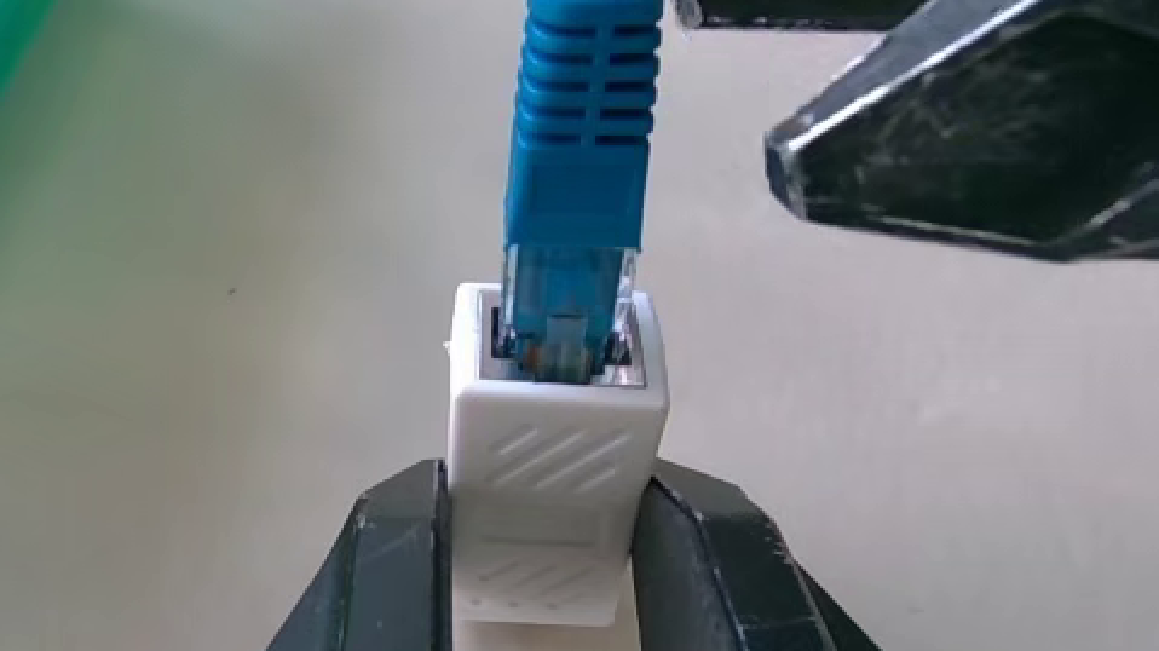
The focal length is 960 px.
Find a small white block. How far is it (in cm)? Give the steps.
Position in the image: (548, 458)
Endpoints: (448, 450), (653, 460)
Size in pixels = sqrt((653 - 448)**2 + (460 - 450)**2) = 205 px
Real size ~ 1.9 cm
Depth = focal length * real size / size in pixels = 960 * 1.9 / 205 = 8.9 cm
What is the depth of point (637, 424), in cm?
8.6
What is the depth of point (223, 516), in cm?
11.7
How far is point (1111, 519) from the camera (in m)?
0.125
